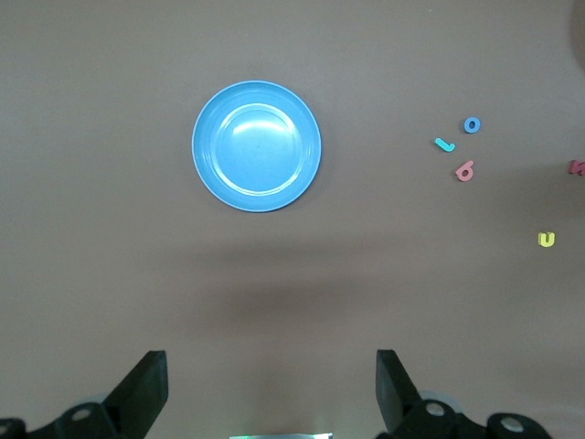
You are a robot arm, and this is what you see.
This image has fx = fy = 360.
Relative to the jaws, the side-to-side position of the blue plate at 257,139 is 5.1 cm left.
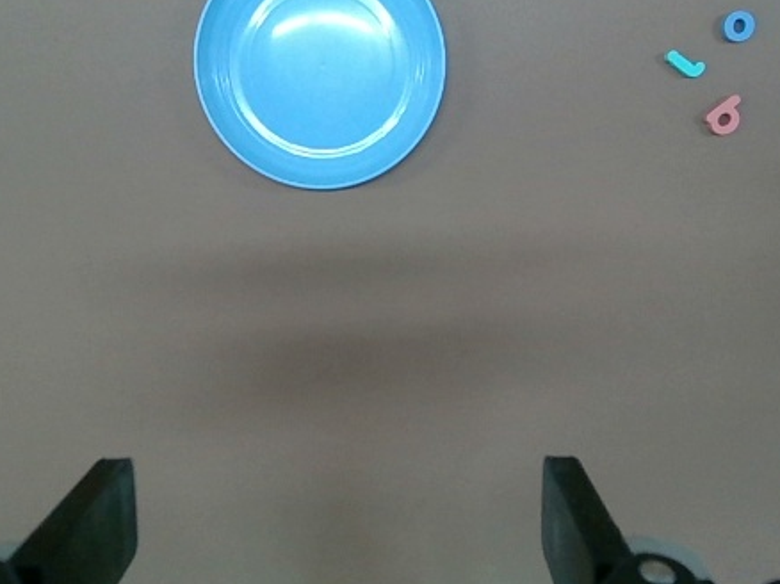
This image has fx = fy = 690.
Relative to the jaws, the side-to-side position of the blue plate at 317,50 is 4.5 cm left.
